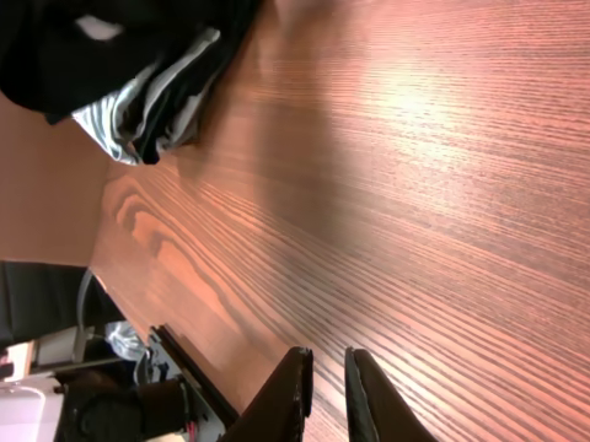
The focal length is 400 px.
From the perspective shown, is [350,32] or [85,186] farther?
[85,186]

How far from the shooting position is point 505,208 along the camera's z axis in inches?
10.02

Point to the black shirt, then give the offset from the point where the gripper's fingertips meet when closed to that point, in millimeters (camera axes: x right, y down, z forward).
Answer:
[85, 44], offset (-202, -199, 290)

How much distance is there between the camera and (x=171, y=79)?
1.664 ft

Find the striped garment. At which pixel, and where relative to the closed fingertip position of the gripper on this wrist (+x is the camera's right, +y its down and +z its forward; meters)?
(149, 104), offset (-0.192, -0.183, 0.428)

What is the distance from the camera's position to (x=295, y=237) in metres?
0.410

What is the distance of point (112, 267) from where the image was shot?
808 millimetres

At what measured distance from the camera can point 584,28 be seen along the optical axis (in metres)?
0.228

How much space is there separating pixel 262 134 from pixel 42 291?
1321 millimetres

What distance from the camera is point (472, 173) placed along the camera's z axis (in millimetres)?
274

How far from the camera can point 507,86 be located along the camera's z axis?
0.260m

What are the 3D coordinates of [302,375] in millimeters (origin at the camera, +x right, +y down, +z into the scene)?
(2, 32, 82)

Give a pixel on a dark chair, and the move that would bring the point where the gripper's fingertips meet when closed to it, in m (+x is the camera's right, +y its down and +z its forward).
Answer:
(0, 306), offset (-0.976, 0.248, 1.299)

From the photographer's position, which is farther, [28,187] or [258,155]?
[28,187]

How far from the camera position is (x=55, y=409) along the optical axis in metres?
0.383

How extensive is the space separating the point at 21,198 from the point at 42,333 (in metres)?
0.804

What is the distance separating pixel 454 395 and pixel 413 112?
0.217m

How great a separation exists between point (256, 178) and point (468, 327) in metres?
0.290

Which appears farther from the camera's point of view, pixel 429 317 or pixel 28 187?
pixel 28 187

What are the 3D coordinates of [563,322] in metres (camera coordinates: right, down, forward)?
(0.160, 0.060, 0.223)
